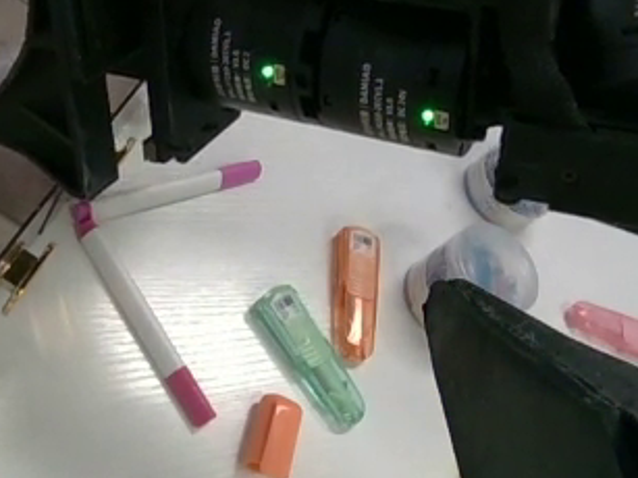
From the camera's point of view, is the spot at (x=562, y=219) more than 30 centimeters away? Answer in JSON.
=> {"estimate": true}
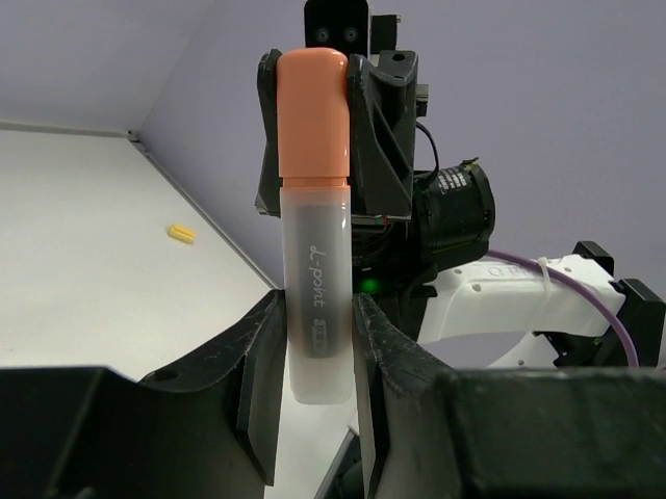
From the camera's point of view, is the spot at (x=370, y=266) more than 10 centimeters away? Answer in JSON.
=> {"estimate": true}
